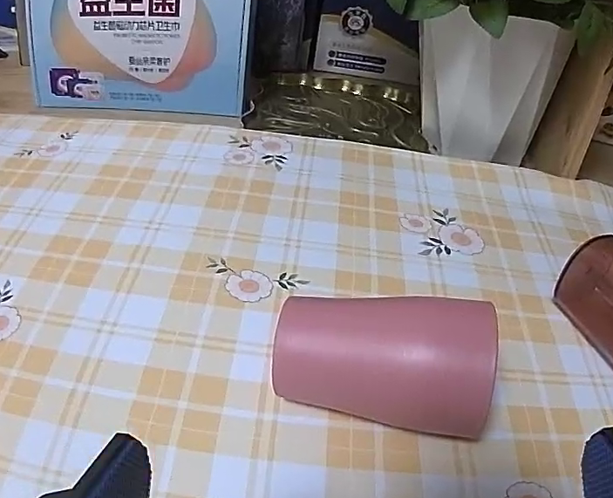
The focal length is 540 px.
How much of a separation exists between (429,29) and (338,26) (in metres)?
0.24

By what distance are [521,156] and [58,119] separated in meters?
0.50

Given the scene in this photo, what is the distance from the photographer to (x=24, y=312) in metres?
0.31

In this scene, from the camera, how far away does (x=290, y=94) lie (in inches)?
26.00

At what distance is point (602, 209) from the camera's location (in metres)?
0.49

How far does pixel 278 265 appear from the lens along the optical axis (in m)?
0.37

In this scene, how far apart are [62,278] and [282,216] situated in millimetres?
172

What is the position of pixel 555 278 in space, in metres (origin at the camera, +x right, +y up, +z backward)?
(0.195, -0.022, -0.392)

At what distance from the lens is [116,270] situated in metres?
0.35

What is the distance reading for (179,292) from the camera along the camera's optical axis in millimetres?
338

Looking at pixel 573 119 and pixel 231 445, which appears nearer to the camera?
pixel 231 445

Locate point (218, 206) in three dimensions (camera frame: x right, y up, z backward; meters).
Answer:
(-0.069, 0.034, -0.417)

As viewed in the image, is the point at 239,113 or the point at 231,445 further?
the point at 239,113

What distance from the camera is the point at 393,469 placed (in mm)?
253

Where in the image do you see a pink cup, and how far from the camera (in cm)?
(385, 363), 24.0 cm

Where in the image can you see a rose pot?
[488,85]

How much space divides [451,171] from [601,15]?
0.21 meters

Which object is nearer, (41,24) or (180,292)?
(180,292)

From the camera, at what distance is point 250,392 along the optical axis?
0.929 feet
